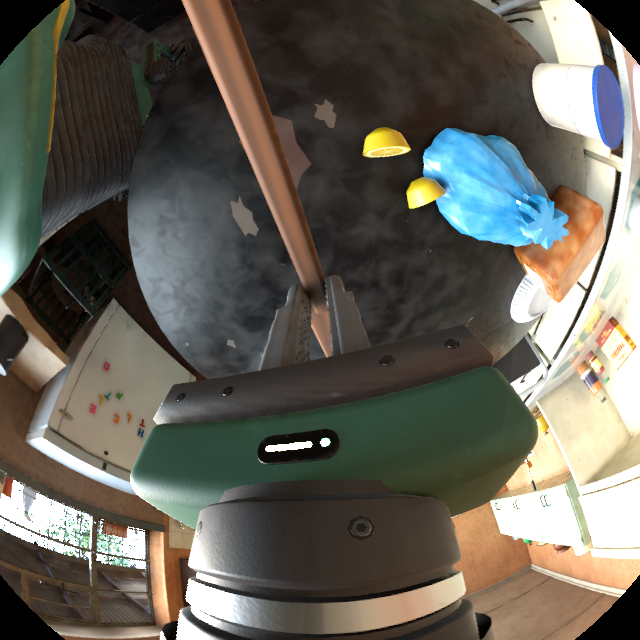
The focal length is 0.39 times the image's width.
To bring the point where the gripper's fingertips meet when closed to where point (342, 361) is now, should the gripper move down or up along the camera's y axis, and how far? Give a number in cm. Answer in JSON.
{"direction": "down", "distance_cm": 3.2}

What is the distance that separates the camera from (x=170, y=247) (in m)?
0.297

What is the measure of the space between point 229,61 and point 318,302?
0.162m

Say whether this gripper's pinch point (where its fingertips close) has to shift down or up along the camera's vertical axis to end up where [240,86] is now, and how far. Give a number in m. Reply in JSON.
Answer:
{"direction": "up", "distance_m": 0.069}

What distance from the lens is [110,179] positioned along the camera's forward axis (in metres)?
0.337

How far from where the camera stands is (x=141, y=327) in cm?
126.1

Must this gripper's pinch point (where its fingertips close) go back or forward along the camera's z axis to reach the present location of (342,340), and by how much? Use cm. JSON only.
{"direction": "back", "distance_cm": 8.4}

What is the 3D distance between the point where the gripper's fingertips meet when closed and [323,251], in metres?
0.180

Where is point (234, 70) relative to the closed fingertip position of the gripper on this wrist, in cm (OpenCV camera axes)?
(-3.0, -7.3, -13.1)

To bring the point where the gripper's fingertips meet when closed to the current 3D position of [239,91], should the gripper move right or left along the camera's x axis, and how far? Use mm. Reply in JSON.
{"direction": "left", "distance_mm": 29}

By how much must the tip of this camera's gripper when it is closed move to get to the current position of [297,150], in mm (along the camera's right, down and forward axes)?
(-25, -184, 61)

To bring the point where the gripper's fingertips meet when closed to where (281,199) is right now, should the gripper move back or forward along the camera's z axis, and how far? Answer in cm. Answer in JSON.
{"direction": "back", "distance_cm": 7.5}

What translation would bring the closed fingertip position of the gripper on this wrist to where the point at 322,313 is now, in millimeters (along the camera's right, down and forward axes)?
(4, 14, 17)

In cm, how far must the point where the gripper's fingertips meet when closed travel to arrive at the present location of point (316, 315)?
2.4

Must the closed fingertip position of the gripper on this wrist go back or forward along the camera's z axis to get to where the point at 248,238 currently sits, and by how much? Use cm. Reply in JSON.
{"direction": "forward", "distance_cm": 12.9}

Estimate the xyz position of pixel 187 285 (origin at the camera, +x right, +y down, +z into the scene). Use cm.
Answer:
(-20.6, -5.4, 34.3)

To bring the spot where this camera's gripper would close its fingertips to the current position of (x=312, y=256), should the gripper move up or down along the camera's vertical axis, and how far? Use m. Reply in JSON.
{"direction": "up", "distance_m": 0.019}

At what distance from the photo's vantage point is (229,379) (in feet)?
0.259
